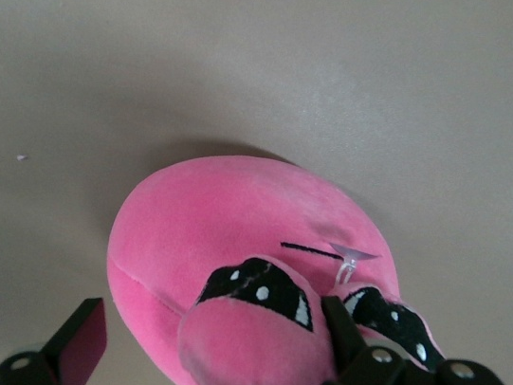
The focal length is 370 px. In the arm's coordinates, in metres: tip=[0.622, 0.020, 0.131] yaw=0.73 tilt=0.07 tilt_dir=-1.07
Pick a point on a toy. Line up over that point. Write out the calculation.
Toy: pixel (229, 247)
Spot straight below the gripper: (213, 303)
Gap right in the picture ≈ 0.006 m
Gap up in the picture ≈ 0.008 m
Picture right, in the arm's axes = (cos(yaw), sin(yaw)) = (cos(0.73), sin(0.73)) = (0.745, 0.667)
Picture up, in the arm's axes = (-sin(yaw), cos(yaw)) = (-0.667, 0.745)
Move = gap right * picture right + gap up * picture up = 0.006 * (0.745, 0.667) + 0.008 * (-0.667, 0.745) = (-0.001, 0.010) m
Goal = tip + move = (0.622, 0.020) + (-0.001, 0.010) = (0.621, 0.030) m
Length of the move = sqrt((-0.001)^2 + 0.010^2) = 0.010 m
Lined up to begin with (within 0.02 m)? 0.010 < 0.02, so yes
